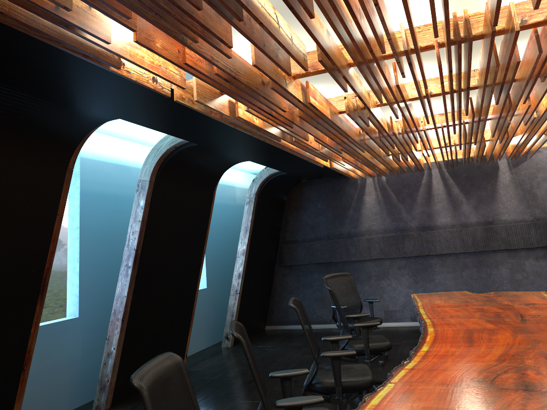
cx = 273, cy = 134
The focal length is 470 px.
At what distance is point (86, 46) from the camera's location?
276 cm

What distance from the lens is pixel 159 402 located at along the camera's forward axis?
208cm

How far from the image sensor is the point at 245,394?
569 centimetres

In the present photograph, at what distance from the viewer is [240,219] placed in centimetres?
1091

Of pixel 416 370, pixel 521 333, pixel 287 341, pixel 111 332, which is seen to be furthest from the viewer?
pixel 287 341

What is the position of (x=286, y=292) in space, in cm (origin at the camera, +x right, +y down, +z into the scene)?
(27, 337, 1003)

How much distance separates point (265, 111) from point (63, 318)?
3995mm

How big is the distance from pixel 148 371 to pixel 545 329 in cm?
351

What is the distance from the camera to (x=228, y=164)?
7.19 metres

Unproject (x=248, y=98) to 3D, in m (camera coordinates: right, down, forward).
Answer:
(-0.21, -0.30, 3.88)

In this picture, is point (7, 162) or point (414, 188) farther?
point (414, 188)

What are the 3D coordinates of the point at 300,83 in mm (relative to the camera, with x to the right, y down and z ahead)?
(239, -458, 4144)

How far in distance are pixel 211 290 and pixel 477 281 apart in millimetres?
5045

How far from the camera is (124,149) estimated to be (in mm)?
7392

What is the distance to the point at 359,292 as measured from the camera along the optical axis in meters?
9.47

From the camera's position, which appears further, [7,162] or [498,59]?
[7,162]

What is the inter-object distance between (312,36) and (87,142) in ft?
16.0

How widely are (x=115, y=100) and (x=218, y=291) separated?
6411 millimetres

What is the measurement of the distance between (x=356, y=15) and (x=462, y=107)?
533 cm

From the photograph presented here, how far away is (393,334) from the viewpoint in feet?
27.5

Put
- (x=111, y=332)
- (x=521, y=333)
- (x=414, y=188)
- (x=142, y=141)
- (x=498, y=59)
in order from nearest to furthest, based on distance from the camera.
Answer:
(x=498, y=59), (x=521, y=333), (x=111, y=332), (x=142, y=141), (x=414, y=188)

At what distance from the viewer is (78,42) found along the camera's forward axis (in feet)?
8.86

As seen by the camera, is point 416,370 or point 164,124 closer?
point 416,370
